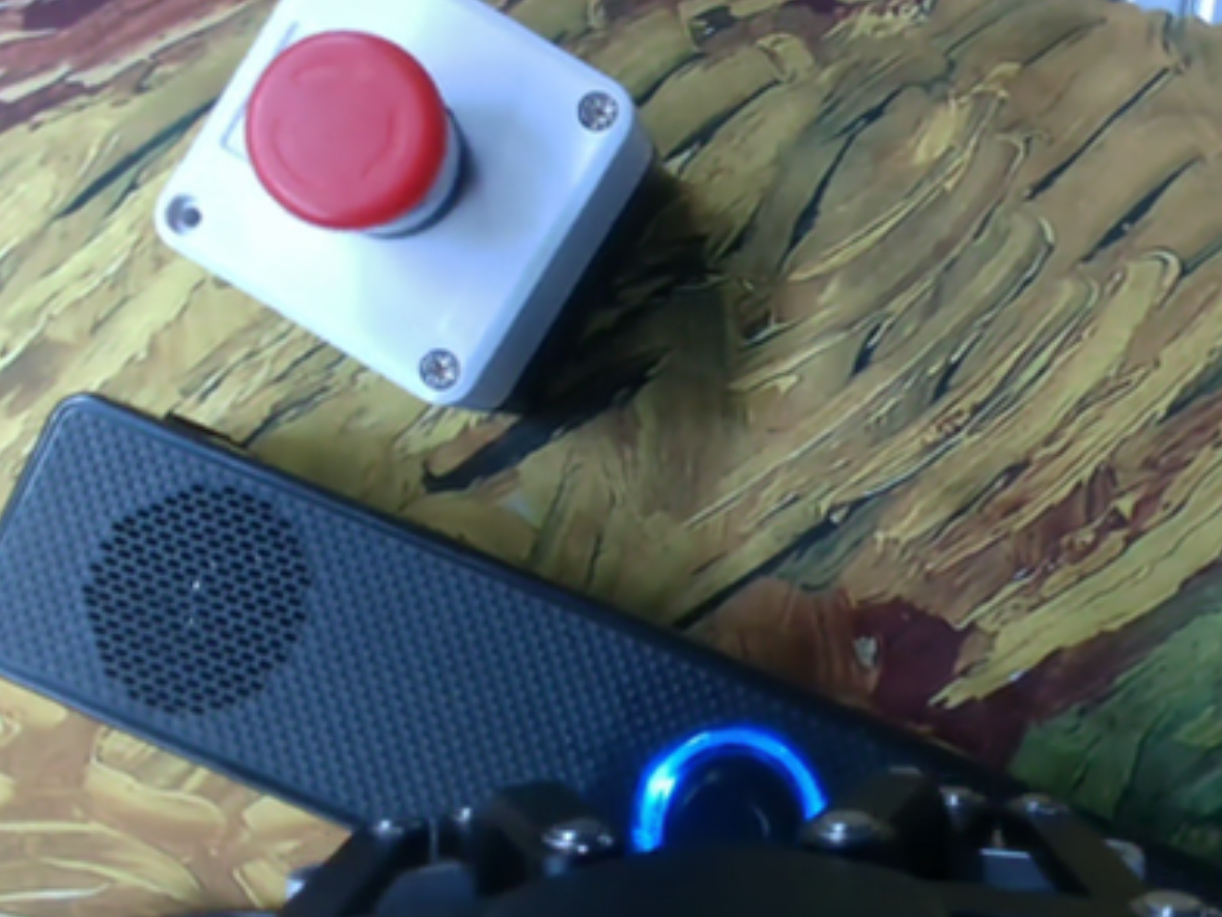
Q: If an outpainting tool extended the scene outward past the speaker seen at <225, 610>, away from the blue-lit knob, which border would grow, left or right?
[A] left [B] right
A: A
Q: If a person has spotted the red push button seen at <349, 141>, is looking leftward in the picture the right advice for finding the blue-lit knob?
[A] yes [B] no
A: B
